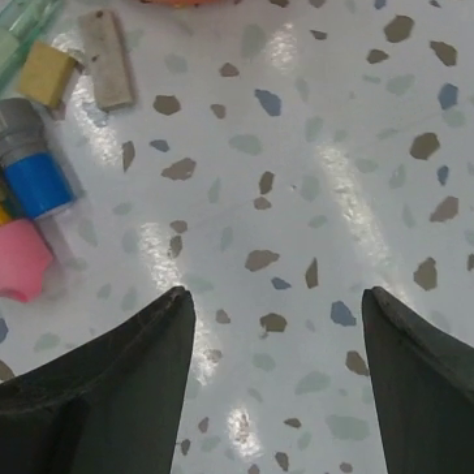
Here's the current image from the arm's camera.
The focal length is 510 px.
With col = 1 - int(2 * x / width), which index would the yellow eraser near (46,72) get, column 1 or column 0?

Column 1

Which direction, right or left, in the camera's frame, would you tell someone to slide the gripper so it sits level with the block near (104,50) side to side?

Left

